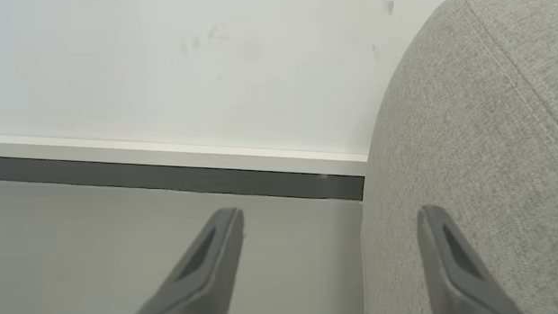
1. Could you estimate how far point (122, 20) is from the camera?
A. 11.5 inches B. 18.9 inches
B
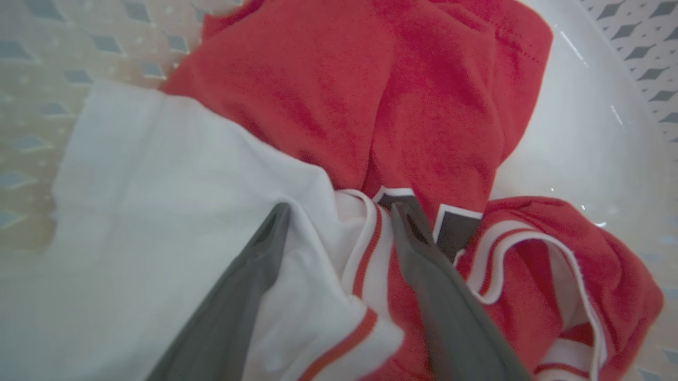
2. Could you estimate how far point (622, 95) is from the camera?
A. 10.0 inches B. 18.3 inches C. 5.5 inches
C
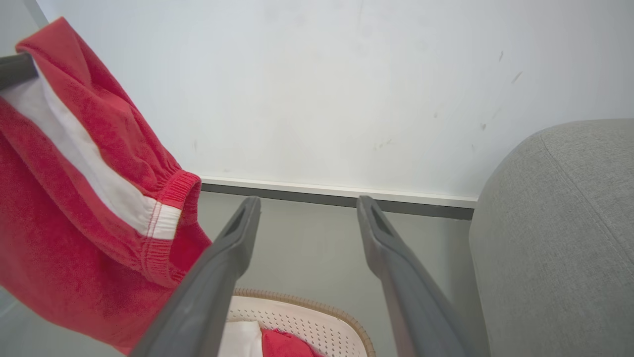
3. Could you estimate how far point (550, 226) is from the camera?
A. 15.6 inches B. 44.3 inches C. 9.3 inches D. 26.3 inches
C
